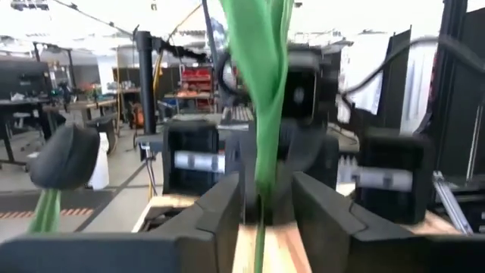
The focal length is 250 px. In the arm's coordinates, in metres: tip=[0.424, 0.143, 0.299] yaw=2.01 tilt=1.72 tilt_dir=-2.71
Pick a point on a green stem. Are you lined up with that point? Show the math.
Green stem: pixel (264, 151)
Where the gripper would land if it went straight down: (267, 192)
Gap right in the image ~ 0.000 m
Gap up in the image ~ -0.001 m
Image right, in the arm's axes = (cos(yaw), sin(yaw)) = (cos(2.01), sin(2.01)) = (-0.425, 0.905)
Image up, in the arm's axes = (-sin(yaw), cos(yaw)) = (-0.905, -0.425)
Move = gap right * image right + gap up * image up = 0.000 * (-0.425, 0.905) + (-0.001) * (-0.905, -0.425) = (0.001, 0.000) m
Target = tip + move = (0.424, 0.143) + (0.001, 0.000) = (0.425, 0.143) m
Length of the move = sqrt(0.001**2 + 0.000**2) = 0.001 m
Lined up (within 0.02 m)? 0.001 < 0.02, so yes
